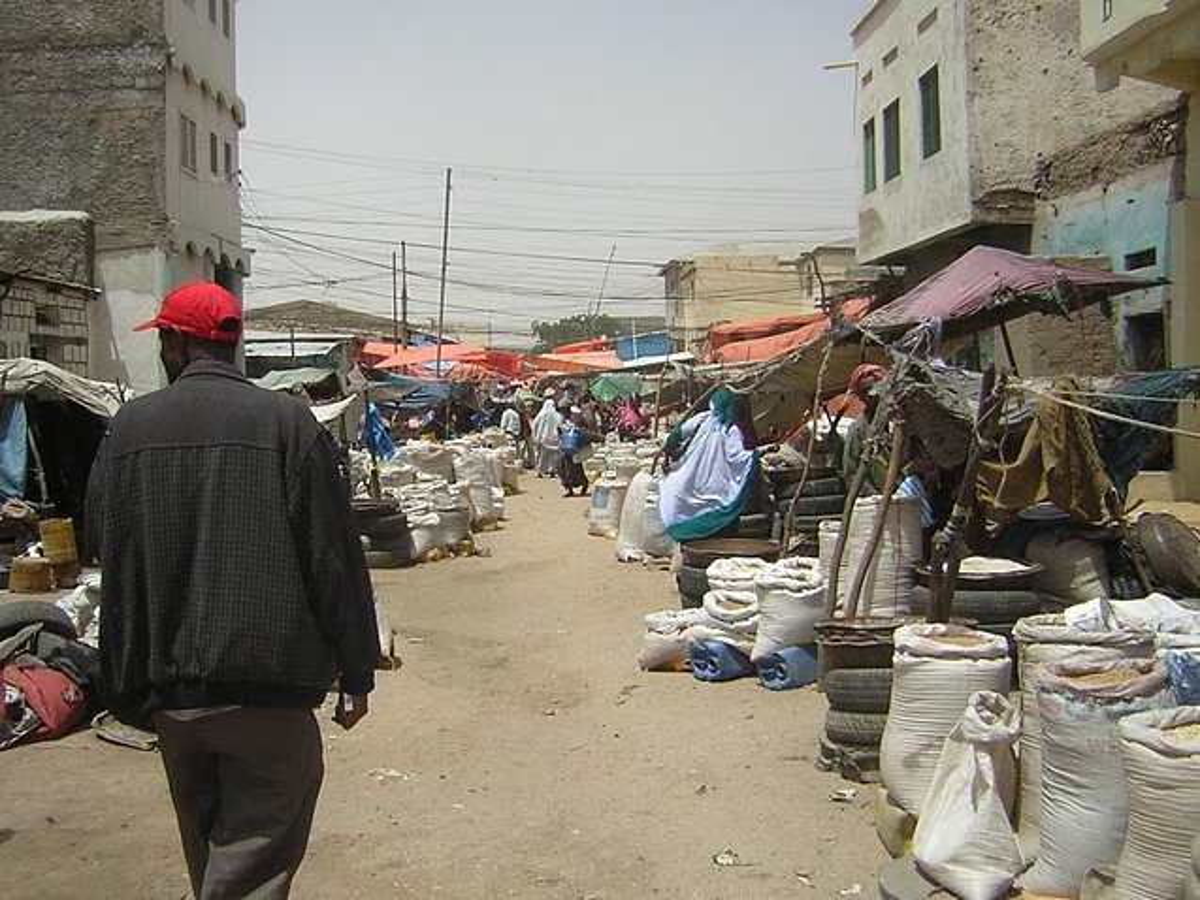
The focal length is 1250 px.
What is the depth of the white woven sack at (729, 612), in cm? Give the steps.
Opposite edges: (700, 610), (758, 610)
True size ≈ 39.0 cm
Apparent size = 758 − 700 = 58 px
Depth = focal length × true size / apparent size = 1250 × 39.0 / 58 = 840.5 cm
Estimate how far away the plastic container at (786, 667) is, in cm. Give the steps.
Opposite edges: (755, 666), (818, 666)
True size ≈ 39.6 cm
Apparent size = 818 − 755 = 63 px
Depth = focal length × true size / apparent size = 1250 × 39.6 / 63 = 785.7 cm
